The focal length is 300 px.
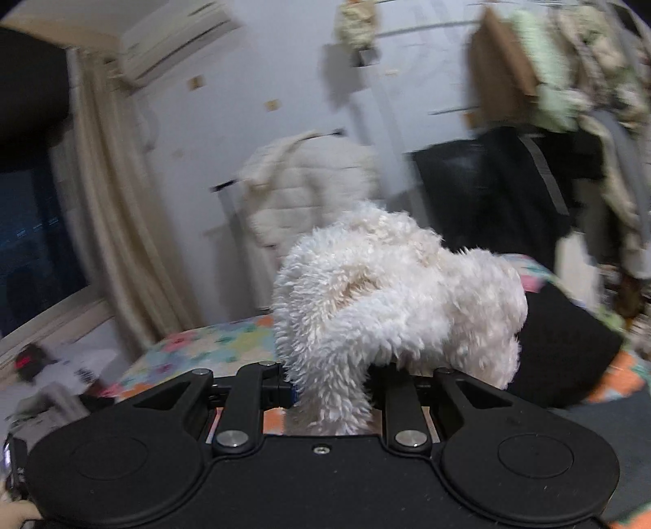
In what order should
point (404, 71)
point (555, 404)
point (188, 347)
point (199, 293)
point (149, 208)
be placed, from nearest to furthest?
point (555, 404), point (188, 347), point (404, 71), point (149, 208), point (199, 293)

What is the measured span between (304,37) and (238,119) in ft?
1.880

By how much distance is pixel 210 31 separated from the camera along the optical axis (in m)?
1.168

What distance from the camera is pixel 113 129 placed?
1228mm

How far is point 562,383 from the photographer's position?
0.982 feet

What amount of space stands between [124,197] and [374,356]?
5.243 ft

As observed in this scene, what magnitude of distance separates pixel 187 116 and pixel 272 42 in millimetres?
635

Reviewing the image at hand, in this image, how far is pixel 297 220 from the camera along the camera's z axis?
118.4 cm

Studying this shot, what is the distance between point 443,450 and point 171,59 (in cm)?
201.2

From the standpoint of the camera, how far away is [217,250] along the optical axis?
5.531 ft

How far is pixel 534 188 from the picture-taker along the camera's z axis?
0.927m

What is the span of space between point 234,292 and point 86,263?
2.920ft

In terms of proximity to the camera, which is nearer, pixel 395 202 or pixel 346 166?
pixel 346 166

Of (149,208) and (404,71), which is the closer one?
(404,71)

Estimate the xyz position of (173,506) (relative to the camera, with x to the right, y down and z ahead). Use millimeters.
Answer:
(-25, 38, 36)

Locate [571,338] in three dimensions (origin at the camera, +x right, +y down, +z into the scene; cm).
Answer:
(36.8, 8.3, 32.6)

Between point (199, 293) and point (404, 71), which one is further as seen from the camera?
point (199, 293)

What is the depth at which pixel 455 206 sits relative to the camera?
1.074 m

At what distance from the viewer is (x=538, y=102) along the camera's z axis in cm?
73.5

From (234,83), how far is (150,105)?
595 mm

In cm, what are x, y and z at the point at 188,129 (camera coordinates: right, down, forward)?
(-75.3, -87.1, 145.8)

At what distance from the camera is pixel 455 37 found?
104.1cm

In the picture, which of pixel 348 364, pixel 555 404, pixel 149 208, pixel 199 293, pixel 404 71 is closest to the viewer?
pixel 348 364
